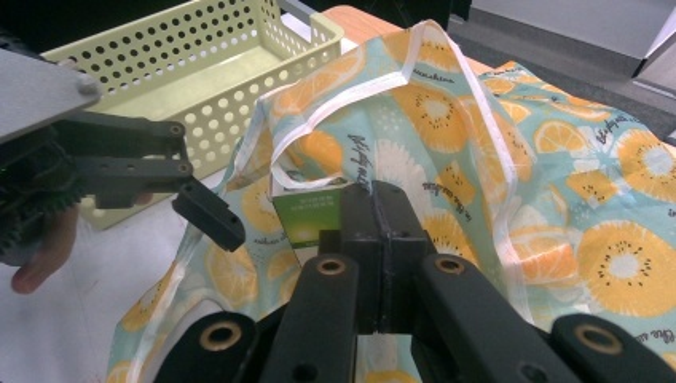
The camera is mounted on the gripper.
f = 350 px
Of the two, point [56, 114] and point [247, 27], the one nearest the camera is point [56, 114].
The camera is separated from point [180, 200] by 0.164 metres.
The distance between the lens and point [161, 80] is 0.442 metres.
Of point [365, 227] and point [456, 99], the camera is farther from point [456, 99].
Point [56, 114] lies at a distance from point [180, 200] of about 0.069 metres.
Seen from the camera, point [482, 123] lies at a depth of 0.145 metres.
